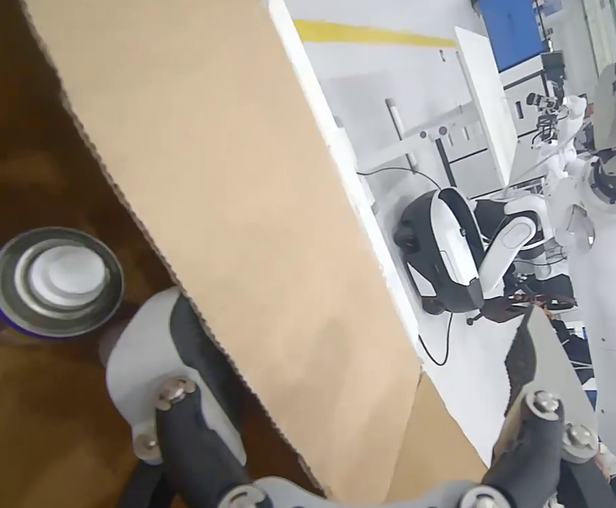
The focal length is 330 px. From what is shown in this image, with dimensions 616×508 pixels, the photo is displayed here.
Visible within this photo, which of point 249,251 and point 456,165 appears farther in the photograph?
point 456,165

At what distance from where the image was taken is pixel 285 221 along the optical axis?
14.6 centimetres

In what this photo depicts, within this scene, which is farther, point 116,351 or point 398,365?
point 398,365

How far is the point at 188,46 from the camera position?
0.423 ft

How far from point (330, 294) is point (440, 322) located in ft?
6.931

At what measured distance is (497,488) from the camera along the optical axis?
5.4cm

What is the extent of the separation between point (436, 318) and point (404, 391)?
2000 millimetres

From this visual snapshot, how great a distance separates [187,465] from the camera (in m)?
0.067

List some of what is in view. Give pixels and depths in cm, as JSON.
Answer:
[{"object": "can", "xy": [55, 280], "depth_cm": 13.8}]

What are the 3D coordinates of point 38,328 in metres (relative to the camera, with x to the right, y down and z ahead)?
(-0.102, 0.029, 0.134)

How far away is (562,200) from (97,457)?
0.519 metres

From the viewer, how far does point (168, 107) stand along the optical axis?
0.381 ft

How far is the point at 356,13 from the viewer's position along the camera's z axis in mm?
2052

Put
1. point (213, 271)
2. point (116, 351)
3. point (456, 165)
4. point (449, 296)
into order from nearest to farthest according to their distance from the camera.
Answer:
1. point (116, 351)
2. point (213, 271)
3. point (449, 296)
4. point (456, 165)

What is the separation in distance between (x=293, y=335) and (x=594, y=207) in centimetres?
37.6

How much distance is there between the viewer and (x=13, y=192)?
0.679 feet

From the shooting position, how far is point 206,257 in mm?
111

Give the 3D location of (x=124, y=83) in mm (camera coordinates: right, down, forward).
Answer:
(-52, -48, 106)
